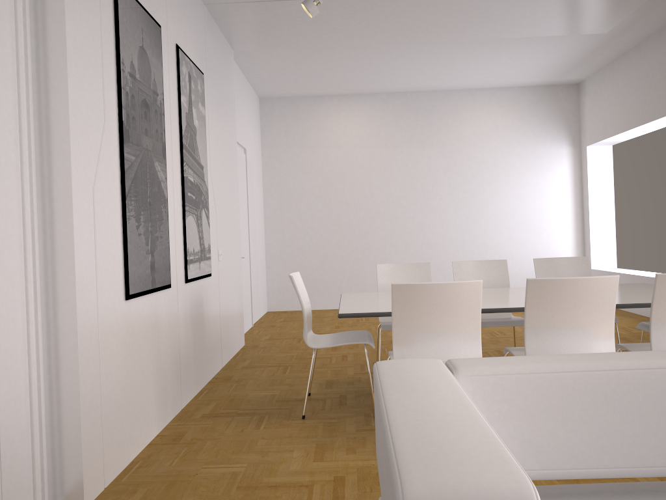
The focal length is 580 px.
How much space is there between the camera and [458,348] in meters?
3.06

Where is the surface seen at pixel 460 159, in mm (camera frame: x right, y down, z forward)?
(2078, -1279, 9376)

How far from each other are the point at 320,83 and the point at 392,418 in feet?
26.5

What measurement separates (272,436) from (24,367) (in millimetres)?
1523

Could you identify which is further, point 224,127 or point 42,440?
point 224,127

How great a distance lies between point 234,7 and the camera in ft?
17.4

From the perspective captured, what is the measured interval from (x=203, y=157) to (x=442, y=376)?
398 centimetres

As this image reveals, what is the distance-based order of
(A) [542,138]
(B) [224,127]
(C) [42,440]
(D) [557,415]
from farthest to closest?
(A) [542,138], (B) [224,127], (C) [42,440], (D) [557,415]

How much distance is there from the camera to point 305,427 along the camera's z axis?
3.60 meters

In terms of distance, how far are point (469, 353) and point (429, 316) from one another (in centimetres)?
30

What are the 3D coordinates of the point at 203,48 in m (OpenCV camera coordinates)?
(-1.15, -1.68, 5.12)

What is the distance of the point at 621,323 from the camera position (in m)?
7.01

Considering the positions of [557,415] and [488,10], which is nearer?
[557,415]

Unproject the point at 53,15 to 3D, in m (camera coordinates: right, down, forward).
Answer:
(-1.26, -1.00, 2.59)

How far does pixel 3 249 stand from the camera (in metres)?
2.33

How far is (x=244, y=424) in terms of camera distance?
3694 mm

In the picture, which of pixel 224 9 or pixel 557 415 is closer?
pixel 557 415

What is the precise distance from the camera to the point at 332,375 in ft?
16.2

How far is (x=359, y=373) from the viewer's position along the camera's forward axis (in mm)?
4962

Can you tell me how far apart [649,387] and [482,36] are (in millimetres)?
5714

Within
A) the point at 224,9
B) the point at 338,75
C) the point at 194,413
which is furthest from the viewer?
the point at 338,75

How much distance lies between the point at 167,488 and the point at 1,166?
5.41 feet

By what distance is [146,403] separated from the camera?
134 inches
